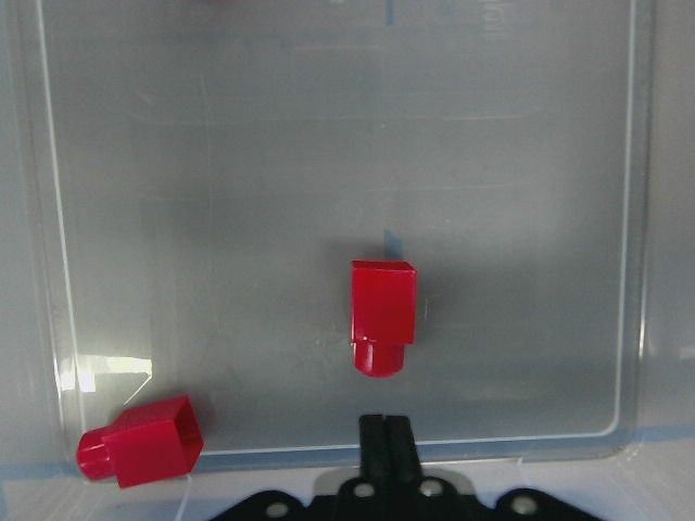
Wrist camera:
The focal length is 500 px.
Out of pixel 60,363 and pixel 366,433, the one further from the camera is pixel 60,363.
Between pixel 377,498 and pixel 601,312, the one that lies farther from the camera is pixel 601,312.
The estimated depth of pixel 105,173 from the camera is 264 mm.
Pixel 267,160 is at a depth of 266 mm.
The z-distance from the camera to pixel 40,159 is 262 mm.
